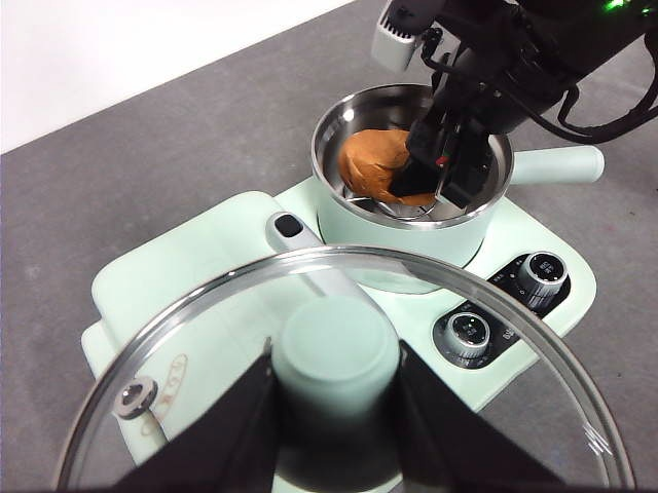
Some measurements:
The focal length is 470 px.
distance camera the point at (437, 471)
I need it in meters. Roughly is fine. 0.07 m
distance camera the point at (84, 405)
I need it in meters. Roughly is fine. 0.15 m
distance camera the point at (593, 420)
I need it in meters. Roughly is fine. 0.14 m
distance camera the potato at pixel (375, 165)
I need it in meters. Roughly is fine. 0.37 m
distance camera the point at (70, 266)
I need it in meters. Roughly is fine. 0.48 m
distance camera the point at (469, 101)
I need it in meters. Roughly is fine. 0.31 m
